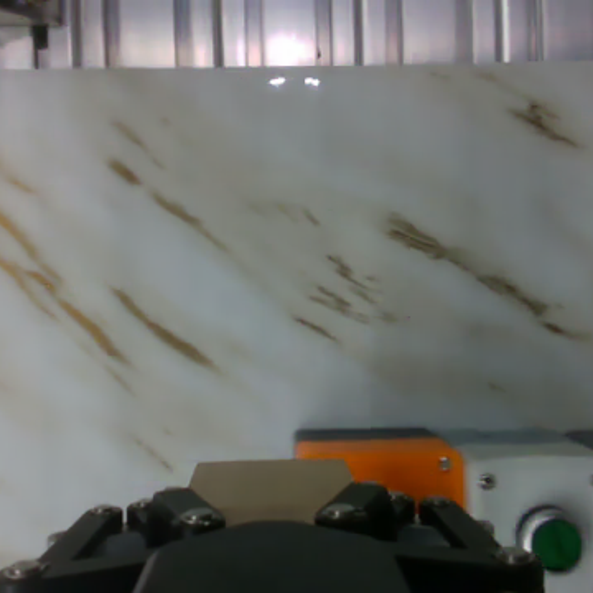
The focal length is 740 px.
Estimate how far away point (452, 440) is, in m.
0.40
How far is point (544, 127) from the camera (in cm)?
42.0
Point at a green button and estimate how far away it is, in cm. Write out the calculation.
Position in the image: (559, 541)
Edges: (540, 527), (576, 563)
Size in the image = √((576 - 540)² + (563 - 527)²) = 51 px
True size ≈ 2.2 cm
Depth = focal length · true size / size in the image = 740 · 2.2 / 51 = 31.9 cm
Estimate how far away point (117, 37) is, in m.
0.42
